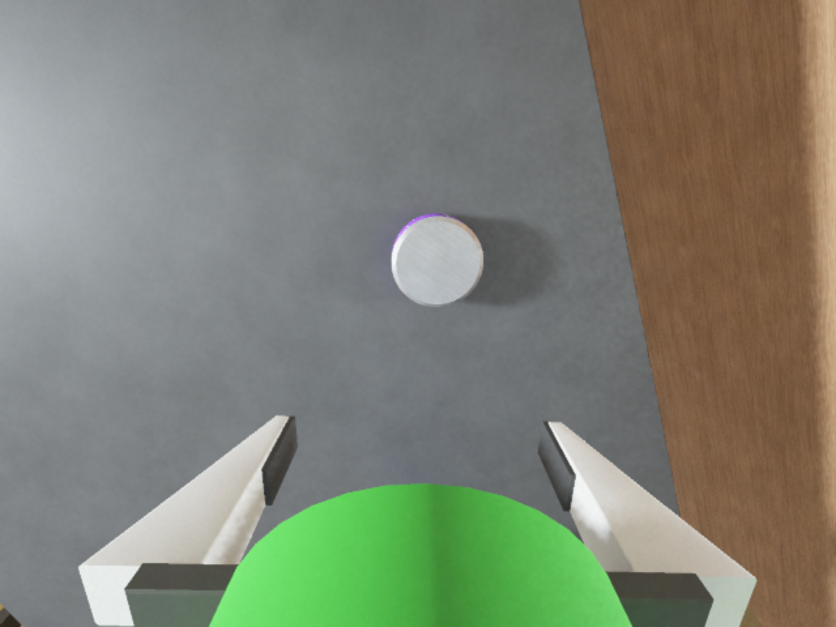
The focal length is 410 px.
Input: For alignment with the can located at (436, 260), is a left correction of the hand required?
Output: no
Input: To get the tool pointing straight at the point at (440, 54), which way do I go and by how much? A rough figure will do.
Output: You'd go 20 mm to the right and 181 mm up.
Input: What is the point at (354, 94)'s position relative to the fingertips, in the tool frame? A rough figure will do.
Output: 55 mm to the left, 149 mm up and 286 mm forward from the fingertips.
Input: Find the gripper-frame vertical offset from the pointing axis to the can located at (436, 260). A rough figure will do.
Output: Roughly 8 mm up.
Input: How far laterally do the gripper fingers have to travel to be aligned with the point at (290, 315)? A rough figure will do.
Output: From here, 130 mm to the left.
Input: Still short of the can located at (436, 260) after the jaws advance 400 mm straight ahead?
Output: no
